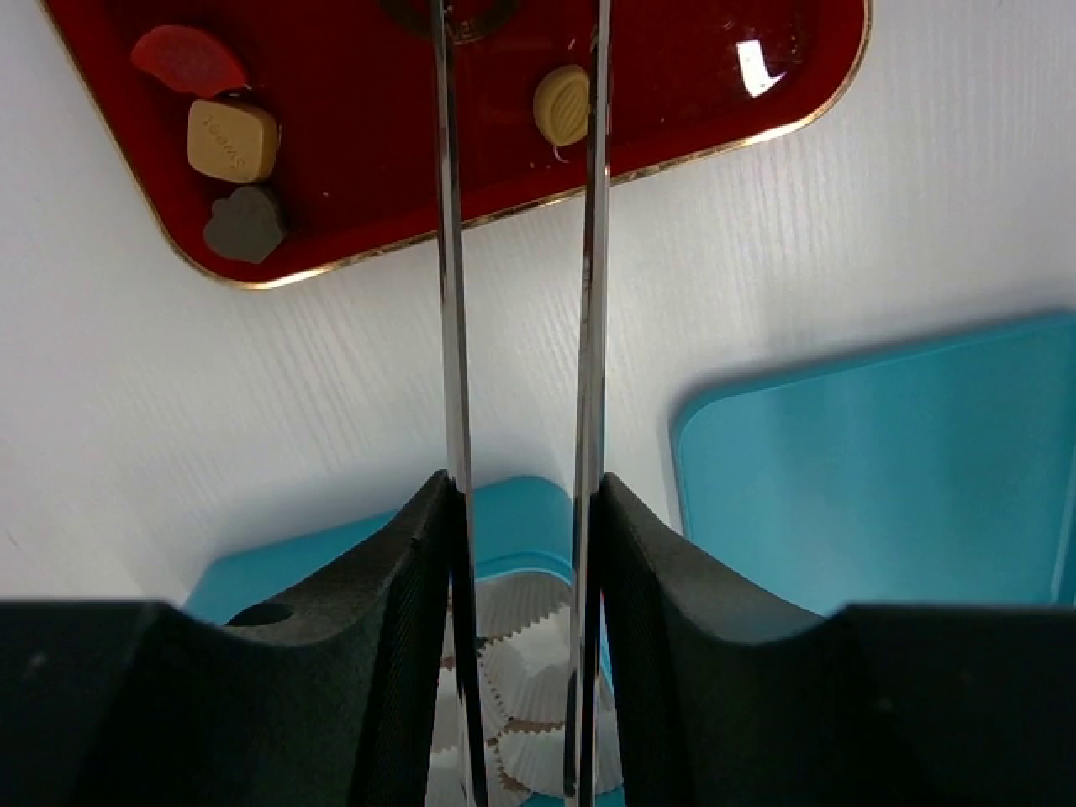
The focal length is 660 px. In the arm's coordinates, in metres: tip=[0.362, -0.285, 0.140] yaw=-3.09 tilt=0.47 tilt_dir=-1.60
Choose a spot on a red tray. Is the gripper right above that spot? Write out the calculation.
Red tray: pixel (342, 71)
Going straight down, the gripper lands at: (514, 328)
Offset right in the picture ~ -0.056 m
Offset up in the picture ~ 0.092 m
Picture right, in the arm's axes = (cos(yaw), sin(yaw)) = (cos(-3.09), sin(-3.09)) = (-0.999, -0.052)
Picture up, in the arm's axes = (-sin(yaw), cos(yaw)) = (0.052, -0.999)
Move = offset right * picture right + offset up * picture up = -0.056 * (-0.999, -0.052) + 0.092 * (0.052, -0.999) = (0.061, -0.089) m
New position = tip + move = (0.362, -0.285) + (0.061, -0.089) = (0.423, -0.374) m
Distance to move = sqrt(0.061**2 + (-0.089)**2) = 0.108 m
Lined up (within 0.02 m)? 0.108 >= 0.02, so no
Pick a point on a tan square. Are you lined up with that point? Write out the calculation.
Tan square: pixel (232, 138)
Going straight down, the gripper lands at: (514, 328)
Offset right in the picture ~ -0.091 m
Offset up in the picture ~ 0.071 m
Picture right, in the arm's axes = (cos(yaw), sin(yaw)) = (cos(-3.09), sin(-3.09)) = (-0.999, -0.052)
Picture up, in the arm's axes = (-sin(yaw), cos(yaw)) = (0.052, -0.999)
Move = offset right * picture right + offset up * picture up = -0.091 * (-0.999, -0.052) + 0.071 * (0.052, -0.999) = (0.095, -0.066) m
New position = tip + move = (0.362, -0.285) + (0.095, -0.066) = (0.457, -0.351) m
Distance to move = sqrt(0.095**2 + (-0.066)**2) = 0.116 m
Lined up (within 0.02 m)? 0.116 >= 0.02, so no
